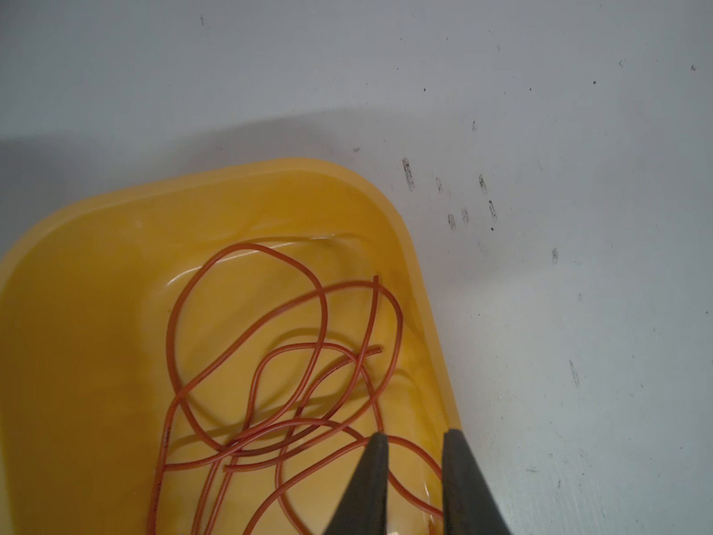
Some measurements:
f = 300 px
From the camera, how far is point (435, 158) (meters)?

I'd estimate 0.201 m.

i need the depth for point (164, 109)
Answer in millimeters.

230 mm from the camera.

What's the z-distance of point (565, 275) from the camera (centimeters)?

Its depth is about 17.4 cm.

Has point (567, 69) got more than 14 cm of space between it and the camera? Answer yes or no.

yes

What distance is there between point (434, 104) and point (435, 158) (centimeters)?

4.0 cm

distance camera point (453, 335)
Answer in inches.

6.9 in, roughly.

